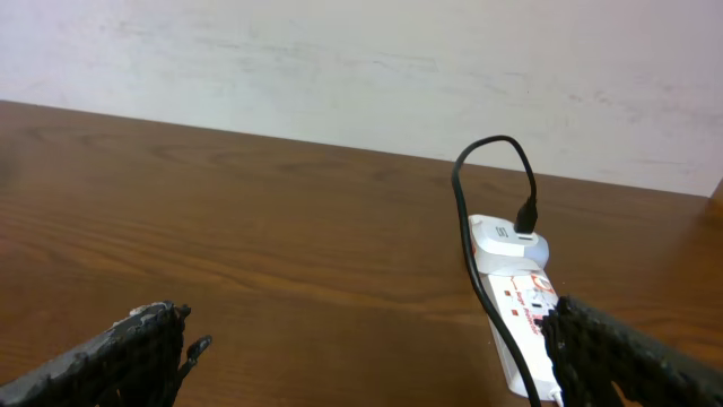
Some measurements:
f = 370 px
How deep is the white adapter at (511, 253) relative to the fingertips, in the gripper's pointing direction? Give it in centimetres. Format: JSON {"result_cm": 21.2}
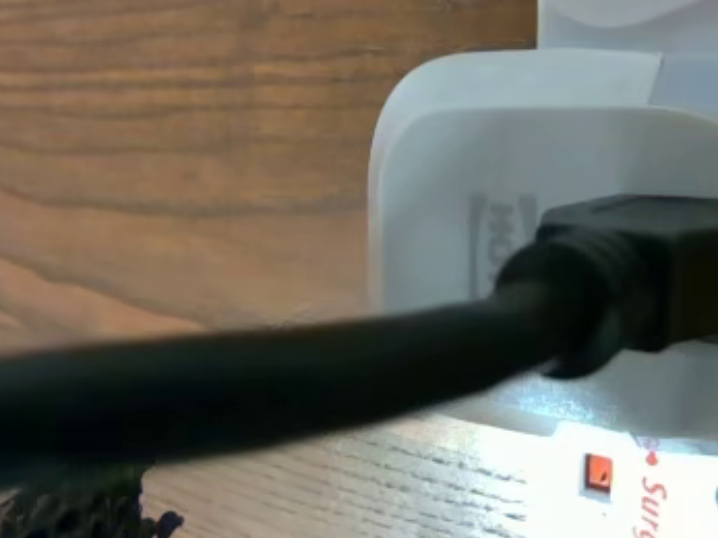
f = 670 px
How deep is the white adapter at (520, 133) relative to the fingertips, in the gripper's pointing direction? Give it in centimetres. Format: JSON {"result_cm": 0.6}
